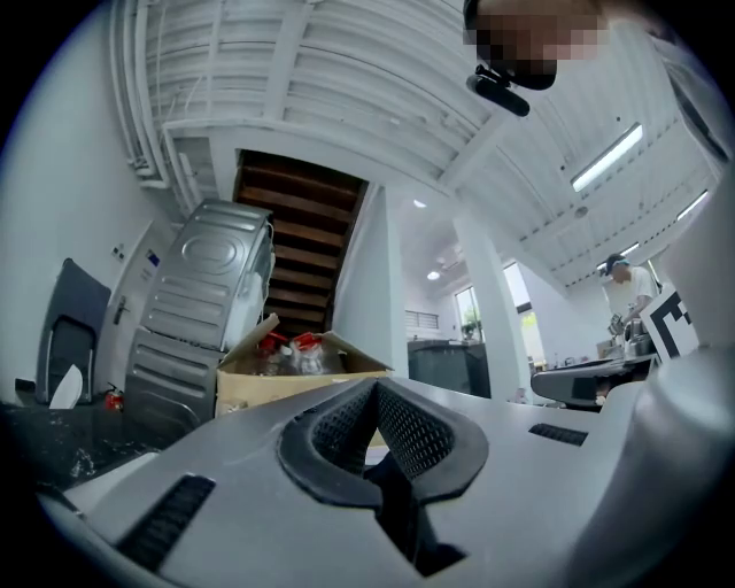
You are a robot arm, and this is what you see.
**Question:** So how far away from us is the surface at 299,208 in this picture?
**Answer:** 1.53 meters.

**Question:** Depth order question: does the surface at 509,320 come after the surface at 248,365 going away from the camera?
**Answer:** Yes.

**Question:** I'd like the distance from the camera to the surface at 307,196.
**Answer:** 1.56 meters.

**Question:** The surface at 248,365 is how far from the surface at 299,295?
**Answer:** 1.54 meters.

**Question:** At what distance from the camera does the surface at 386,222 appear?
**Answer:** 1.27 meters.

